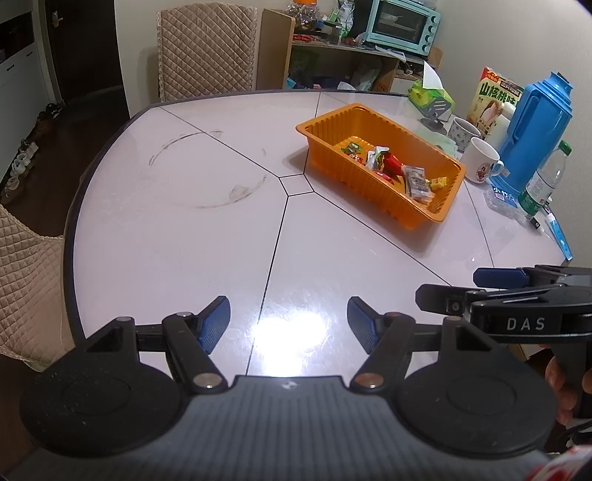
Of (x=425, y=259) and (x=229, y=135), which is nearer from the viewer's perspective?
(x=425, y=259)

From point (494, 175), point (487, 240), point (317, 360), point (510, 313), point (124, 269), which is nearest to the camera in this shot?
point (510, 313)

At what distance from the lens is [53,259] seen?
0.640 meters

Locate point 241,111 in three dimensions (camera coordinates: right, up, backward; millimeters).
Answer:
(-109, 282, -584)

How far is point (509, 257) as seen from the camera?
0.414m

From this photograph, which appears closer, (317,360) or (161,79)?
(317,360)

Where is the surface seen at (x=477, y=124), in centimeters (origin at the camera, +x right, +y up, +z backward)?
(58.5, 34.1, -66.0)

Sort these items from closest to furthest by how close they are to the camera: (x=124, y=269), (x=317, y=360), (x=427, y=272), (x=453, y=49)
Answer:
(x=317, y=360) → (x=124, y=269) → (x=427, y=272) → (x=453, y=49)

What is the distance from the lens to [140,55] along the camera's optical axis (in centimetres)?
103.0

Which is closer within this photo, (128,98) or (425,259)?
(425,259)

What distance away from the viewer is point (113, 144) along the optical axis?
473 millimetres

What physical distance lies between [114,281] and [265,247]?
208 millimetres

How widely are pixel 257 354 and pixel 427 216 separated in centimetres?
28.1

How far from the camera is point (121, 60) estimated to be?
3.280 feet

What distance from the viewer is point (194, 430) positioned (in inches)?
1.66

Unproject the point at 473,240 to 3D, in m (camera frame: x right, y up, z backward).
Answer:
(0.337, -0.011, -0.427)

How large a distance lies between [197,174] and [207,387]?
426mm

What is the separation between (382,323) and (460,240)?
1.374 ft

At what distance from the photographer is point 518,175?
498 mm

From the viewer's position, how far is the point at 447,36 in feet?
3.377

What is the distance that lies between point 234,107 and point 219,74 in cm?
66.7

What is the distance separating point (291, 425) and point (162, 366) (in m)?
0.262

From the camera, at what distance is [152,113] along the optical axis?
0.554m
